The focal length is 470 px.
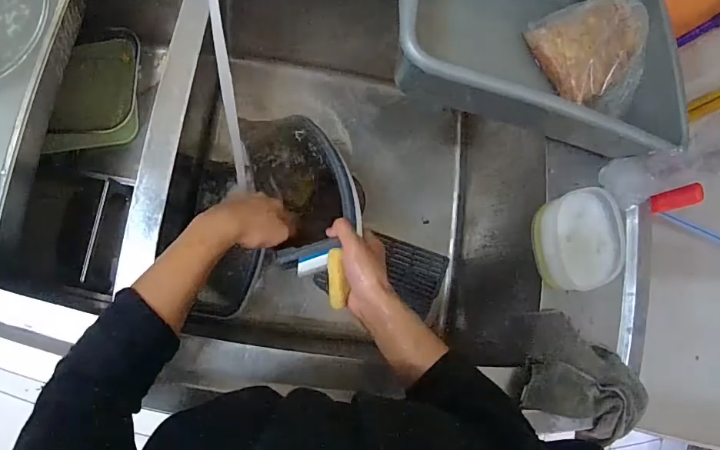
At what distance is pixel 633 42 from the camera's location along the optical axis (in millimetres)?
629

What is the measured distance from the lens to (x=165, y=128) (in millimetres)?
511

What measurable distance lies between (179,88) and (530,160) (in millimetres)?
523

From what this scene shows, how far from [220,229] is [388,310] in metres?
0.195

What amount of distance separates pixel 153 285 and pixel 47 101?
1.290 feet

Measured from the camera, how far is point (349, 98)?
2.968 ft

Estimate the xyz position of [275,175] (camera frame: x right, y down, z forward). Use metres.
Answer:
(-0.122, -0.072, 0.674)

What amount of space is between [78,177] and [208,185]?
243 mm

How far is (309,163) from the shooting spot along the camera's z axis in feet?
2.276

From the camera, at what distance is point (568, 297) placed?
637mm

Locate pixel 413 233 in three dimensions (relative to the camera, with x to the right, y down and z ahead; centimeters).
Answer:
(10.5, 1.7, 91.7)

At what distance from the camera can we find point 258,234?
477 mm

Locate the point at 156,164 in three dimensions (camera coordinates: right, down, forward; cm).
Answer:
(-23.5, -6.9, 50.9)

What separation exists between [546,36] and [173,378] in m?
0.688

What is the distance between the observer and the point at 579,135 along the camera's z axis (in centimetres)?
68.1

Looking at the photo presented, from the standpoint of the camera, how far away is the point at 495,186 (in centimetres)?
80.7

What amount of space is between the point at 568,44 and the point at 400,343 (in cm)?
50.4

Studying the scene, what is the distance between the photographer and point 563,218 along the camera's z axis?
2.018 feet
